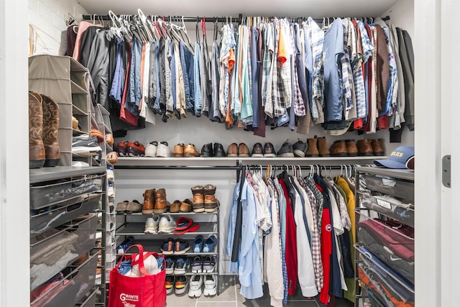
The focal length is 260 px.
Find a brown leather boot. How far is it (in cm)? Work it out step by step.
Position in the image: (35, 131)
Endpoints: (34, 93), (37, 167)
Size in the image = sqrt((37 - 34)^2 + (167 - 93)^2) = 74 px
Physical size: about 31.2 cm
Distance = focal length * physical size / size in the image = 260 * 31.2 / 74 = 109.6 cm
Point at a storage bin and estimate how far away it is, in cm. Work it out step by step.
Position in the image: (60, 249)
Endpoints: (30, 272), (96, 219)
Size in the image = sqrt((96 - 30)^2 + (272 - 219)^2) = 85 px
Physical size: about 35.2 cm
Distance = focal length * physical size / size in the image = 260 * 35.2 / 85 = 107.7 cm
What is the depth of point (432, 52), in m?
0.722
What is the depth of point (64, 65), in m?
1.477
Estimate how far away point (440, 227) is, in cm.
71.4
